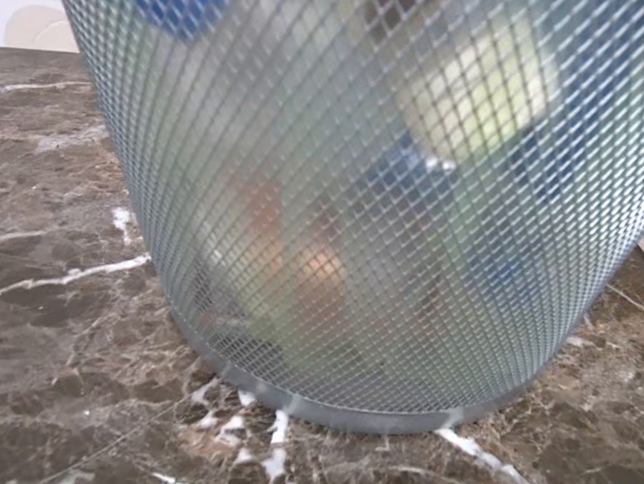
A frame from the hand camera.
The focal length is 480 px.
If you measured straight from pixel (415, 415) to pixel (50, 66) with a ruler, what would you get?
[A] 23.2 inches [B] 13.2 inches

B

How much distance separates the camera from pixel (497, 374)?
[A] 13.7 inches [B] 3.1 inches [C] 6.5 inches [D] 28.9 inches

C

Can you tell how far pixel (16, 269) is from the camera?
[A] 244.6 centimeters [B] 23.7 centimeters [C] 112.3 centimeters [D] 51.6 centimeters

B

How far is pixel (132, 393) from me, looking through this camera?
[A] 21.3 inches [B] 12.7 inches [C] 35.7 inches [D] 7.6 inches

D

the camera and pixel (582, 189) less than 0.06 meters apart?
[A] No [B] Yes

A

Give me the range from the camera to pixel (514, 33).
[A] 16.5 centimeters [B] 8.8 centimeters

B

